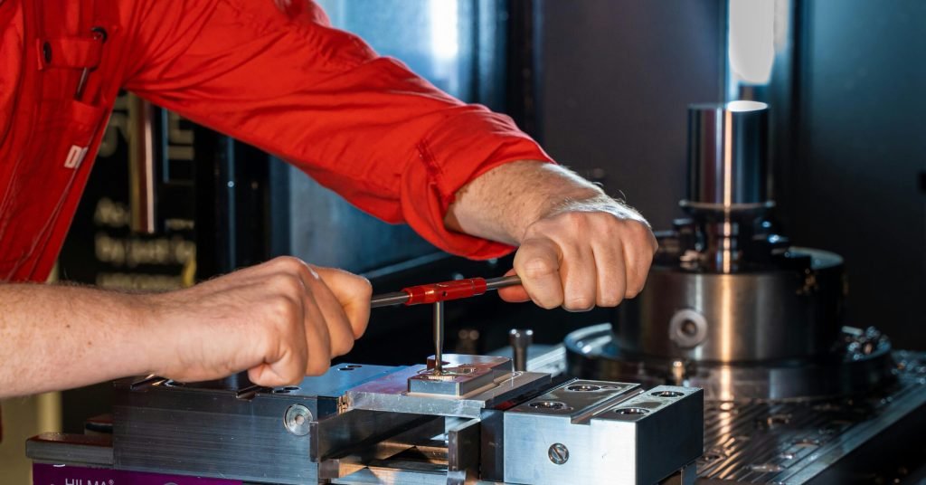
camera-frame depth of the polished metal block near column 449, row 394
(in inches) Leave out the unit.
53.1

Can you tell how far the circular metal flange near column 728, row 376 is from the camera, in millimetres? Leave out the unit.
1774

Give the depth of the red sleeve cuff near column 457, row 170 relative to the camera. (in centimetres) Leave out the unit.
173.4

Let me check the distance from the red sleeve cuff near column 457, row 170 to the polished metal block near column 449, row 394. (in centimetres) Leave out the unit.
42.0

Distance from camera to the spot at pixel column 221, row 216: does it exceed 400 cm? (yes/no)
No

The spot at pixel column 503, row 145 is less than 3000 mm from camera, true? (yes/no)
Yes

